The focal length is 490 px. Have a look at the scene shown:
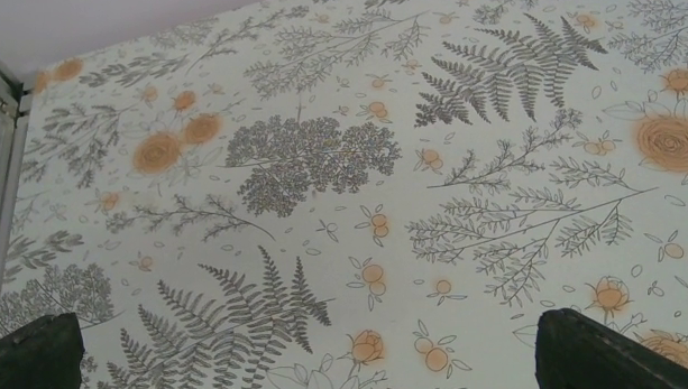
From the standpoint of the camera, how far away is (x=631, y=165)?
1.076 ft

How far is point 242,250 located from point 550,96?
0.24m

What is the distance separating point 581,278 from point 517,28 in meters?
0.21

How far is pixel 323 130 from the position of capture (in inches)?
14.54

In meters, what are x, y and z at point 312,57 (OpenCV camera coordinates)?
(-0.028, -0.118, 0.410)

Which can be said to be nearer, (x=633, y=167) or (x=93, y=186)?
(x=633, y=167)

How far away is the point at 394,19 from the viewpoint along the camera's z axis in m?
0.42

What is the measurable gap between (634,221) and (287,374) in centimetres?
22.6

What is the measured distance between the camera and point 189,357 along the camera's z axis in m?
0.30

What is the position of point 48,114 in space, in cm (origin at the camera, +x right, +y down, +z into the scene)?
(-26.9, -7.2, 41.3)

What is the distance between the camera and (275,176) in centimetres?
35.4

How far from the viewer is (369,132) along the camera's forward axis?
1.193 ft

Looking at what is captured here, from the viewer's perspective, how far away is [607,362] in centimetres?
7.8

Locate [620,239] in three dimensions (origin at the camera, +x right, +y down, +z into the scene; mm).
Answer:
(162, 26, 305)

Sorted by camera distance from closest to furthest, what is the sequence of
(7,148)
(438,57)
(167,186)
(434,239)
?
(434,239)
(167,186)
(438,57)
(7,148)

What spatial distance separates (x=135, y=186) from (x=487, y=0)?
0.33 m

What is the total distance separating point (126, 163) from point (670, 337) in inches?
14.72

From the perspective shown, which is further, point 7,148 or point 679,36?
point 7,148

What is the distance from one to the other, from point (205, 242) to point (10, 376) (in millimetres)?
265

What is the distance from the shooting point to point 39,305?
32.1 centimetres

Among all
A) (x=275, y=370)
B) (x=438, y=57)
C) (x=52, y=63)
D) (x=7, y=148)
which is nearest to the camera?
(x=275, y=370)

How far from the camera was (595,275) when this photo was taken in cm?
29.6

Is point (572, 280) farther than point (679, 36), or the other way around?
point (679, 36)
